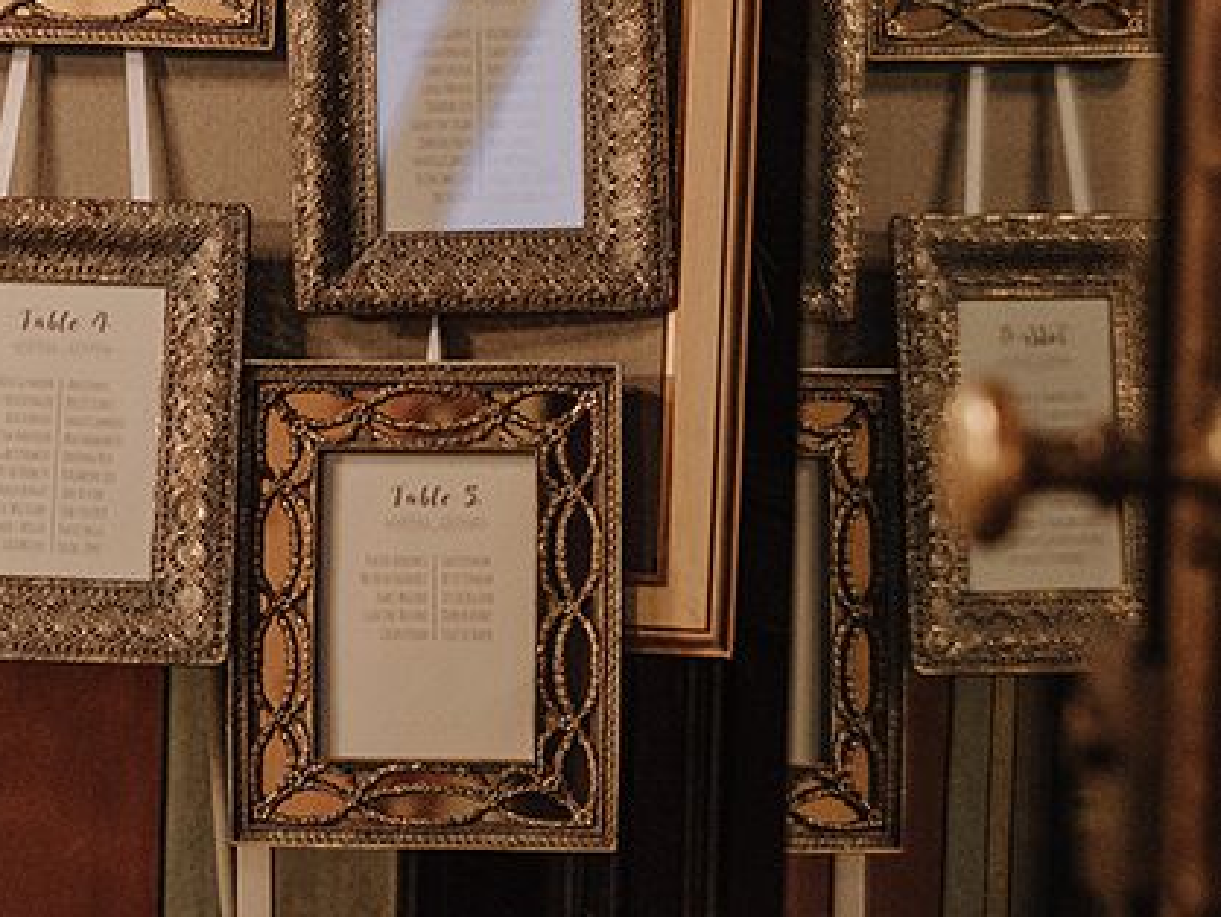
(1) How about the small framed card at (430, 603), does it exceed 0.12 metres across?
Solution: yes
